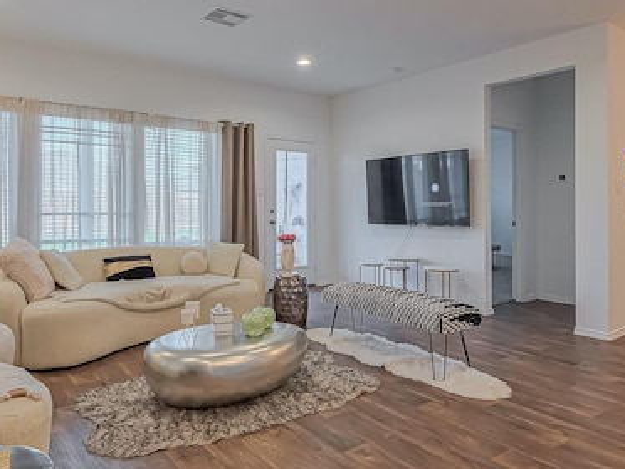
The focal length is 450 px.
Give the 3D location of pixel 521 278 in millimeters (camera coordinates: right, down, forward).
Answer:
(2570, 514, 6336)

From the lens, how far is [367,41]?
4.51m

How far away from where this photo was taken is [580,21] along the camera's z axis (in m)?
4.30

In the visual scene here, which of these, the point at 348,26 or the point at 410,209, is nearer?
the point at 348,26

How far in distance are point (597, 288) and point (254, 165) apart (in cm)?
382

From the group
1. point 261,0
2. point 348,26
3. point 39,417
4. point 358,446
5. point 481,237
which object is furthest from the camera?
point 481,237

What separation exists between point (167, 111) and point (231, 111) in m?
0.93

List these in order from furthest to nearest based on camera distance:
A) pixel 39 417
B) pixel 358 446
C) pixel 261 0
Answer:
1. pixel 261 0
2. pixel 358 446
3. pixel 39 417

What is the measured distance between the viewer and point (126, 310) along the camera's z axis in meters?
3.75

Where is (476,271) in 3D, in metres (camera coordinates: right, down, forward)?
(1.76, 0.38, 5.47)

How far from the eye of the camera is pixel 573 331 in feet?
15.8

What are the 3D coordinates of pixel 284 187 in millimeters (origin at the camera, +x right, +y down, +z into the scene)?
(-438, -696, 6544)

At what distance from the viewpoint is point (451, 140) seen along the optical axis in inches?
220

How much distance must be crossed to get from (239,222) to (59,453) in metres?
3.75

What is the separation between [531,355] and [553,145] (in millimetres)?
3225

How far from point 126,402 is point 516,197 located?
17.4ft

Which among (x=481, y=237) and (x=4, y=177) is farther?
(x=481, y=237)

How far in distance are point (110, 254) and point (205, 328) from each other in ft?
6.29

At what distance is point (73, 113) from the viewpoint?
434 centimetres

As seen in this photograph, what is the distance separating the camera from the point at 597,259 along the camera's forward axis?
4.62 m

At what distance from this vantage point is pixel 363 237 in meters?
6.66

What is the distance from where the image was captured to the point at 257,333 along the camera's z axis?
3.01 metres

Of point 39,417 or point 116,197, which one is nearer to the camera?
point 39,417
